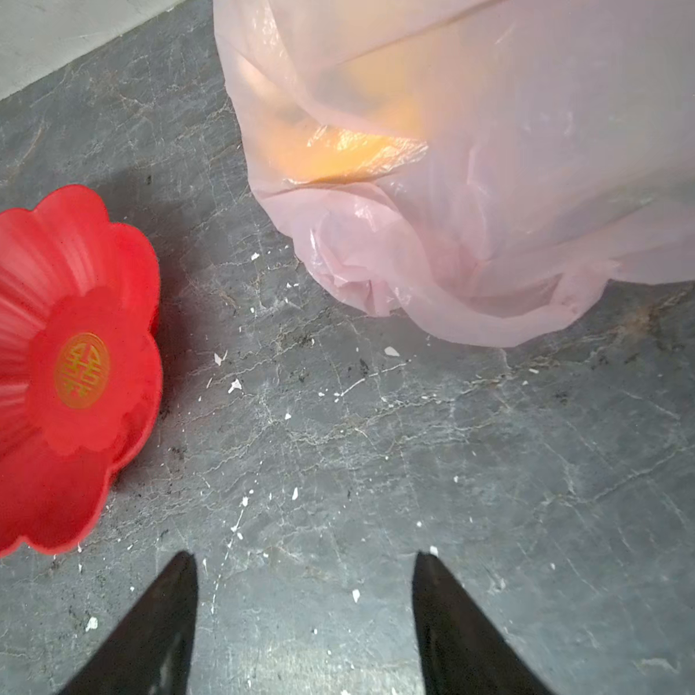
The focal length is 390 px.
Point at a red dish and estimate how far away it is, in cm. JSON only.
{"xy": [38, 343], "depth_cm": 35.5}
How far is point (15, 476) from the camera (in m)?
0.317
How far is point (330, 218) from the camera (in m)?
0.212
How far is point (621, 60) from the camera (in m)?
0.122
